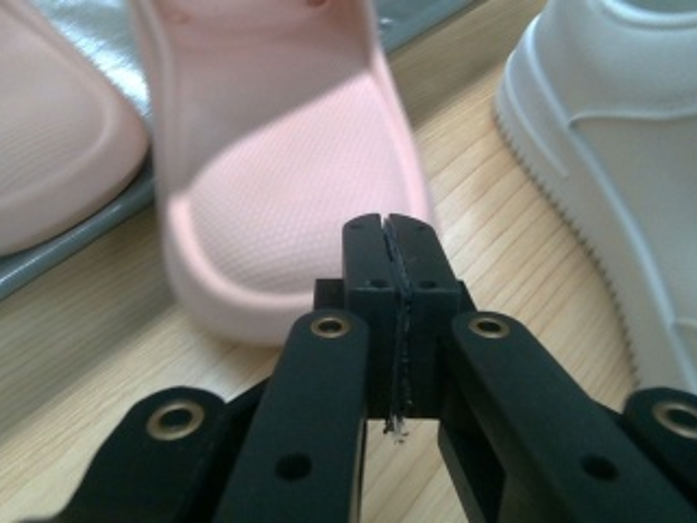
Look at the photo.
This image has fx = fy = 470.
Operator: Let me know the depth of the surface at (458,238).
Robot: The camera is 194 mm from the surface at (458,238).
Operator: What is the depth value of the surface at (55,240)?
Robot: Close to 170 mm.
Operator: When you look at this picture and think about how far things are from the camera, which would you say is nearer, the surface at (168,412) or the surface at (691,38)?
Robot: I'd say the surface at (168,412).
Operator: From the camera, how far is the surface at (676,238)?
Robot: Approximately 145 mm.
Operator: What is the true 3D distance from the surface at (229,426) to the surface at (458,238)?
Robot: I get 149 mm.
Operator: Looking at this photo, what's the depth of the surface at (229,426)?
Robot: 62 mm.
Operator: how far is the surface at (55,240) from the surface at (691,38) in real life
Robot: It comes to 212 mm.
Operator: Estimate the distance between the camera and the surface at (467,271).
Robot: Roughly 187 mm.
